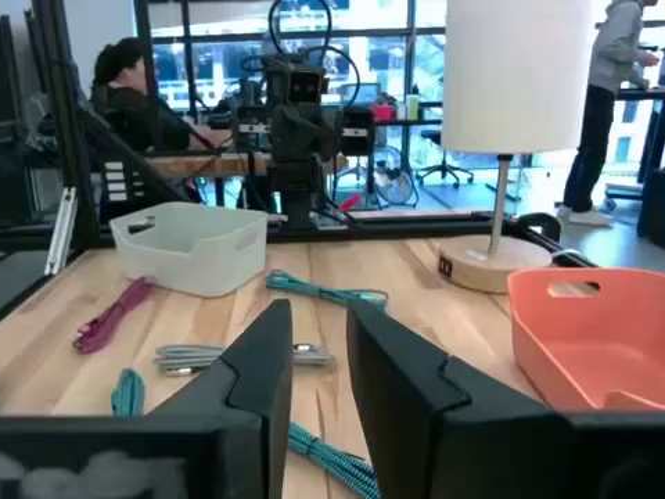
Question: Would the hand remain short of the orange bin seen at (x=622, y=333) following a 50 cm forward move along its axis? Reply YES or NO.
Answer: NO

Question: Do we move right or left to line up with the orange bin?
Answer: Right, no doubt.

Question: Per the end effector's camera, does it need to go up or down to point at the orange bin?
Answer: The answer is down.

